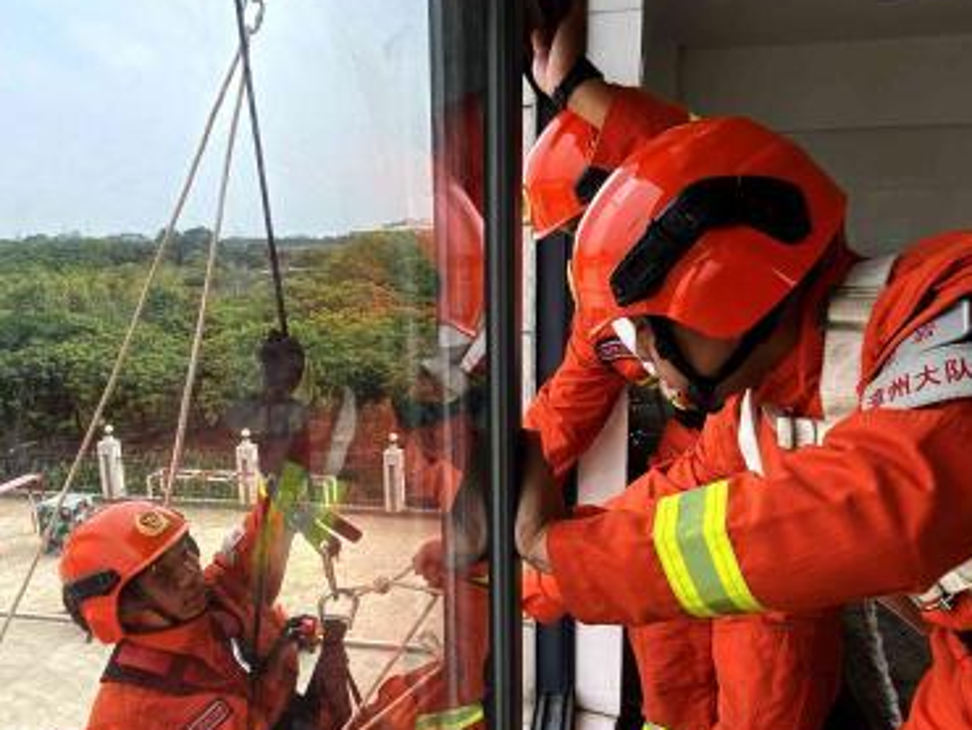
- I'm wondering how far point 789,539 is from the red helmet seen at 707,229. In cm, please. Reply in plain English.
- The distance from the red helmet seen at 707,229 to point 789,539 is 29.3 cm.
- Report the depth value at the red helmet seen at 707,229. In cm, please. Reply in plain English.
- The red helmet seen at 707,229 lies at roughly 98.4 cm from the camera.
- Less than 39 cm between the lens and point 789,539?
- Nope.
